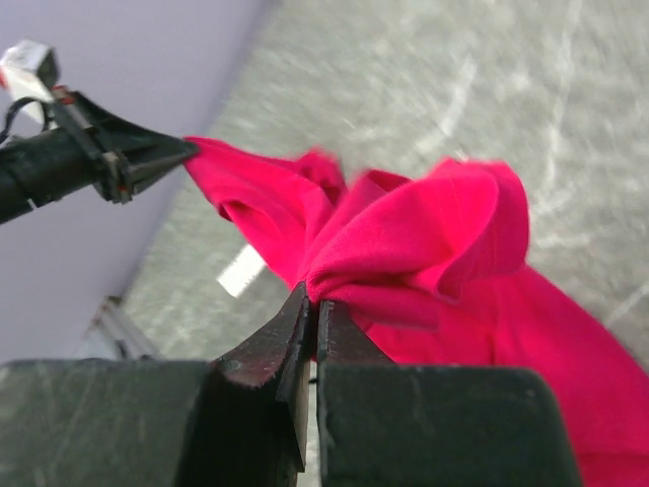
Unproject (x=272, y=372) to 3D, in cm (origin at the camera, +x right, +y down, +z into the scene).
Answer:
(-1.0, 2.2, 6.6)

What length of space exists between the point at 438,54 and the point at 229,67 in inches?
18.28

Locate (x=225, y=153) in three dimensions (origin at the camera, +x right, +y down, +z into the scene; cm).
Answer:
(-11.2, -9.2, 41.9)

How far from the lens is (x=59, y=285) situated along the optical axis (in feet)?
2.291

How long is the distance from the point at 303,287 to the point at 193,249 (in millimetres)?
576

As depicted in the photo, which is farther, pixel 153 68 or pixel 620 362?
pixel 153 68

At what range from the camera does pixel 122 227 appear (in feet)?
2.437

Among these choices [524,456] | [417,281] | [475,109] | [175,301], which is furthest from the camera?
[175,301]

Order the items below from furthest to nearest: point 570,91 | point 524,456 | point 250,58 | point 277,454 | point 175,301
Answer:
point 250,58, point 175,301, point 570,91, point 277,454, point 524,456

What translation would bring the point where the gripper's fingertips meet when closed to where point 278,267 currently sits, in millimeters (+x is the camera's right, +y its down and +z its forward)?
(-40, 3, 188)

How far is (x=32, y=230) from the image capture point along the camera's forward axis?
643mm

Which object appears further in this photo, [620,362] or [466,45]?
[466,45]

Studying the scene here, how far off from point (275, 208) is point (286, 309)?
260mm

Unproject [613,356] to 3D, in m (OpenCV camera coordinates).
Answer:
(0.210, 0.086, 0.295)

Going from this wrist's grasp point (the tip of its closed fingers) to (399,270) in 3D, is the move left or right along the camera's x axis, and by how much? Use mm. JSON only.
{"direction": "right", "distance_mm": 28}

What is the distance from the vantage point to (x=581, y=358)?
299mm

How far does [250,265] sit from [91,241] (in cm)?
34.9

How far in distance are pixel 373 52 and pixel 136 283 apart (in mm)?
569

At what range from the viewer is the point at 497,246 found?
14.8 cm

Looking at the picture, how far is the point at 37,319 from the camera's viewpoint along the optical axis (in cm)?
68.9

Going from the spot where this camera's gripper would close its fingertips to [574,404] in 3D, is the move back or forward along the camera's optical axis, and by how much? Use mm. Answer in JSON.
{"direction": "forward", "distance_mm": 139}

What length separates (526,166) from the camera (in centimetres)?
39.5

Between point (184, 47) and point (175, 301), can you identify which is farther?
point (184, 47)

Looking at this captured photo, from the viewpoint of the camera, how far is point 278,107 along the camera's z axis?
658 millimetres

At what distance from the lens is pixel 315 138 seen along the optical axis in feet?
1.903

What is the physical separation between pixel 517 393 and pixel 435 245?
113mm

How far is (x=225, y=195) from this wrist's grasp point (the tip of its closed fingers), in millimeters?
261
